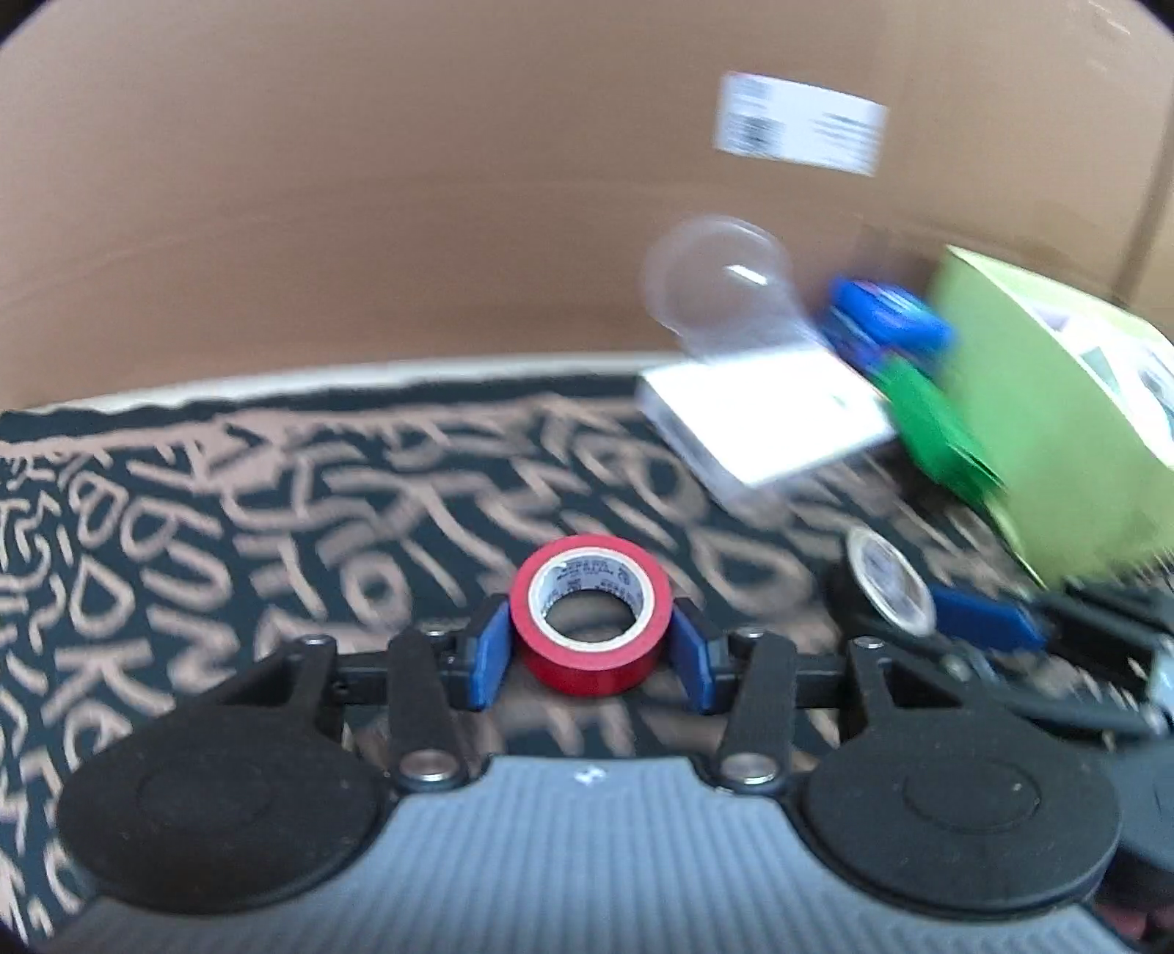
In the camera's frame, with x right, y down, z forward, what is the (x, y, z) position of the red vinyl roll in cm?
(0.1, 2.5, 15.8)
